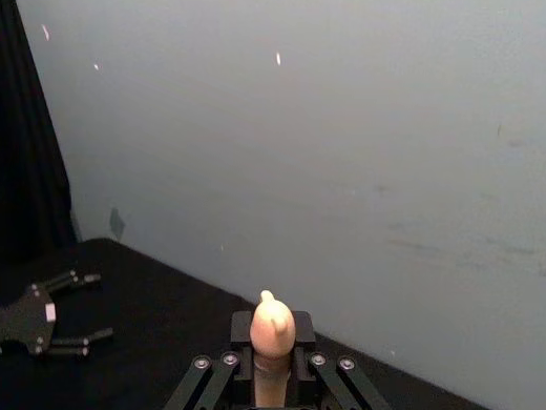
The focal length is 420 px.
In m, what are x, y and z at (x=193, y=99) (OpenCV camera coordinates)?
(-0.115, -0.153, 0.589)

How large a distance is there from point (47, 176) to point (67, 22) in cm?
36.5

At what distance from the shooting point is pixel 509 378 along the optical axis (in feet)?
1.380

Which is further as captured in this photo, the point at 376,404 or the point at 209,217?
the point at 209,217

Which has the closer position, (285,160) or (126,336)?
(285,160)

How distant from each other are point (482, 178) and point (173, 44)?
1.441 feet

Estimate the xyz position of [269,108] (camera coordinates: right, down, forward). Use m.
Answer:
(-0.005, -0.118, 0.506)

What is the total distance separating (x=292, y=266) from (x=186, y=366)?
7.31 inches

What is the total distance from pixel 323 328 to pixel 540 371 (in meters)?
0.245

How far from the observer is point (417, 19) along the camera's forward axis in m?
0.366

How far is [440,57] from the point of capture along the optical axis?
36.4 centimetres

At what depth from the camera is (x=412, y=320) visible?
0.472 metres

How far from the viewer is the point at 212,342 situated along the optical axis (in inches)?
21.90

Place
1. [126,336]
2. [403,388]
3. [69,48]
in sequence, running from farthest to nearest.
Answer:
[69,48], [126,336], [403,388]

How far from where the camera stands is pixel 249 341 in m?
0.144

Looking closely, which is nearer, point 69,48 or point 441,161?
point 441,161

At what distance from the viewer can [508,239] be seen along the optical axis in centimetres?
37.9

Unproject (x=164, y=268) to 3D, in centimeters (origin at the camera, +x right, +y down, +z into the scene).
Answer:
(-20.2, 11.8, 76.1)

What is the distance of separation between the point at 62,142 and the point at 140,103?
1.195 ft

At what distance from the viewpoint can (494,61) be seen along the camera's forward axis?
0.340 metres

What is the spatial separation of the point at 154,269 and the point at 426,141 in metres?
0.545

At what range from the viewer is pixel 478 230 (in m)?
0.393

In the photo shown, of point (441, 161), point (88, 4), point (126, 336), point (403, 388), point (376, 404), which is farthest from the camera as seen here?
point (88, 4)
